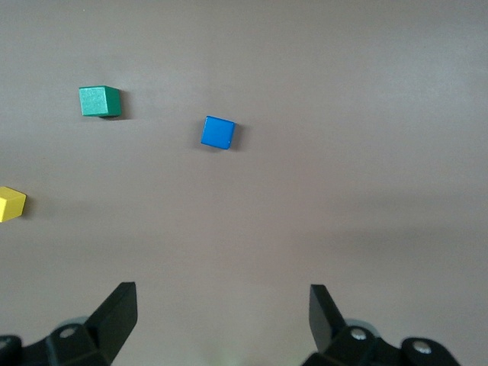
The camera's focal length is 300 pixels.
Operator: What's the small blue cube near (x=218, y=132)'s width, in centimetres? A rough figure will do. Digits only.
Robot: 5
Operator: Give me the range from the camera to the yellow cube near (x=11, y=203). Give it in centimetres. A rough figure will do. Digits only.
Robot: 56
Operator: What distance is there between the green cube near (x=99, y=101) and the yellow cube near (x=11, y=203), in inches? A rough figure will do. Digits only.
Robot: 11
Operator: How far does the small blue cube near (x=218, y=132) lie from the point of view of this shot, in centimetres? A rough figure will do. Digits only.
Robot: 51
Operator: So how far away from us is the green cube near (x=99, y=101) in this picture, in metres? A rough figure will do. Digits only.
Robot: 0.52
